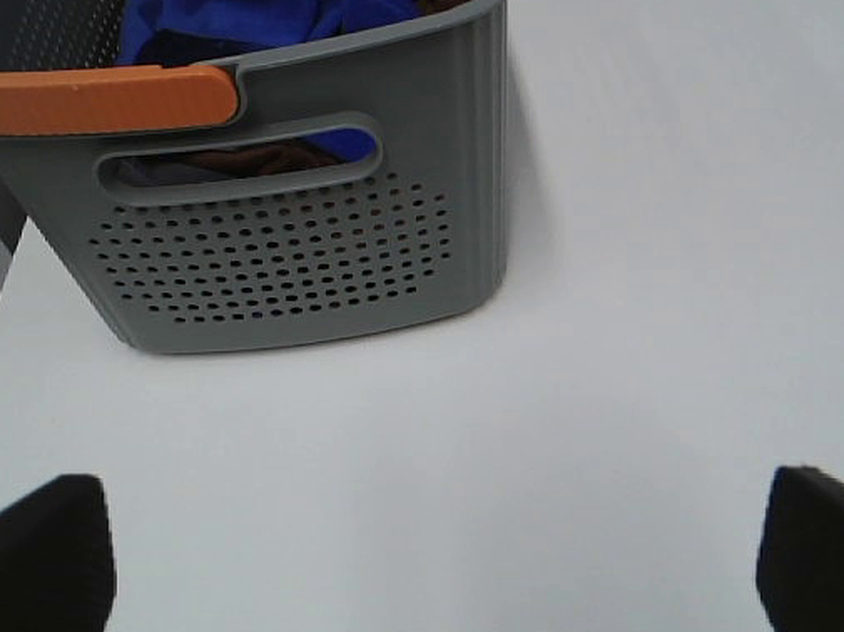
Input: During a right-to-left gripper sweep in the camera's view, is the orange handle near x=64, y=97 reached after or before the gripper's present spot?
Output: after
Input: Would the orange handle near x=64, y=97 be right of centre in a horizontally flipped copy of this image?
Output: yes
